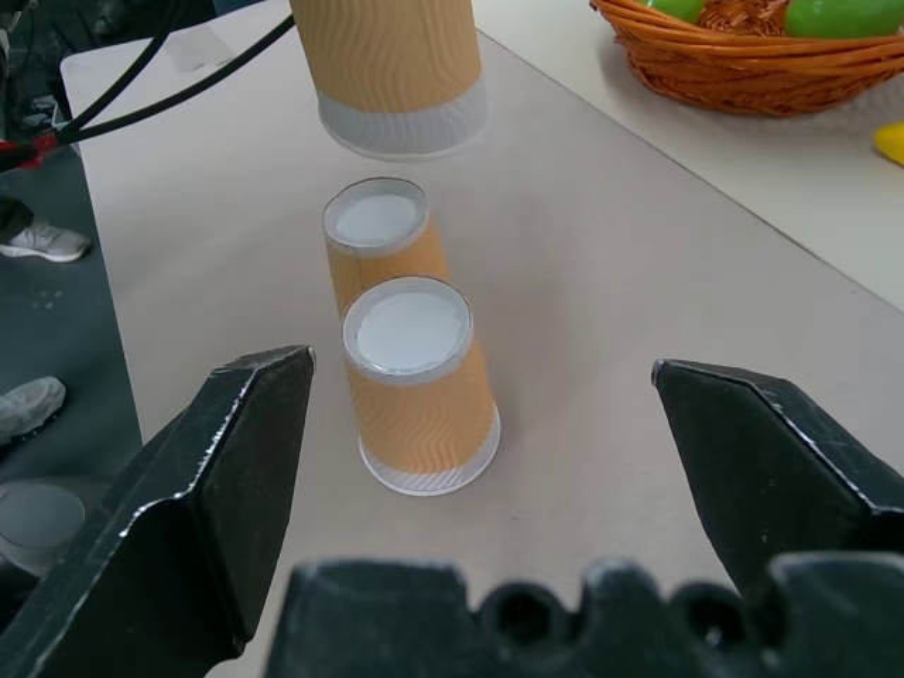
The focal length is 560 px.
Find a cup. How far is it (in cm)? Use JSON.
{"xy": [421, 396], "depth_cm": 21.1}
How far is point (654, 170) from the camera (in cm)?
40.1
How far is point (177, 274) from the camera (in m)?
0.358
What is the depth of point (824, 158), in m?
0.395
